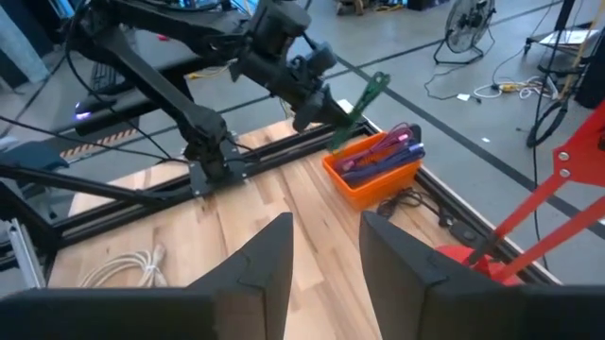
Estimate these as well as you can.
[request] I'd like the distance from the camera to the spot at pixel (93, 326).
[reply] In camera coordinates, the spot at pixel (93, 326) has a depth of 3.5 centimeters.
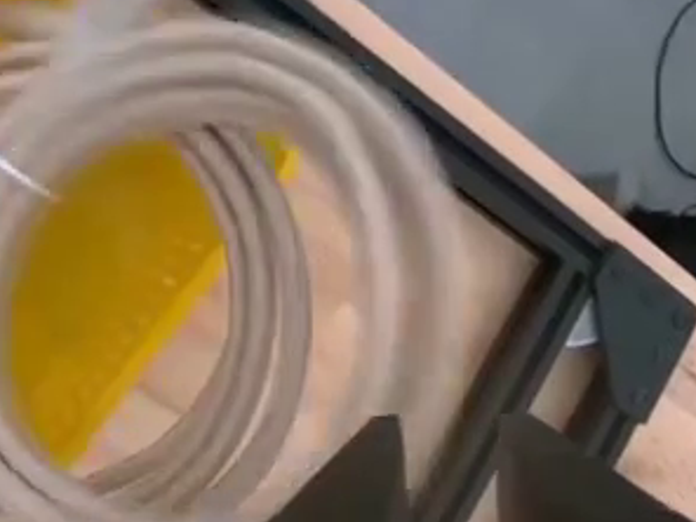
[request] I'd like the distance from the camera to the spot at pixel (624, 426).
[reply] In camera coordinates, the spot at pixel (624, 426) has a depth of 33.4 centimeters.
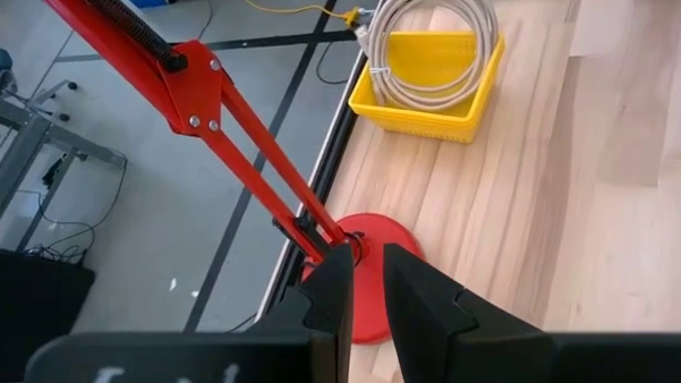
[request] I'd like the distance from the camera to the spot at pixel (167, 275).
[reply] In camera coordinates, the spot at pixel (167, 275) has a depth of 183.7 centimeters.
